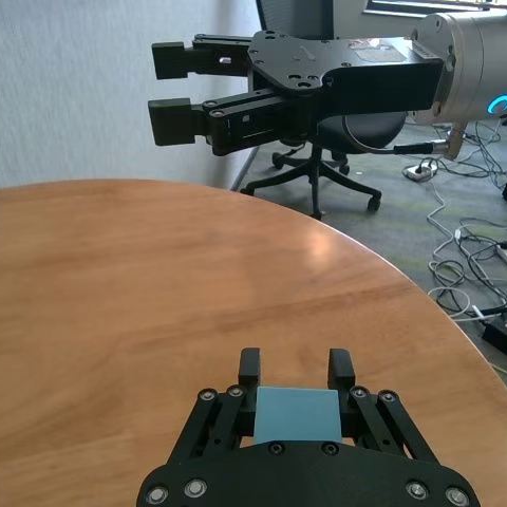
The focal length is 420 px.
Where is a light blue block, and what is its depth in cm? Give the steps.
Location: (290, 414)
Edges: (256, 415), (339, 415)
Apparent size = 339 − 256 = 83 px
Physical size ≈ 2.6 cm
Distance from the camera = focal length × physical size ÷ apparent size = 420 × 2.6 ÷ 83 = 13.2 cm
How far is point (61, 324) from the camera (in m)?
0.289
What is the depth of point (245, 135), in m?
0.183
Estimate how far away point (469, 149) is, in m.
2.456
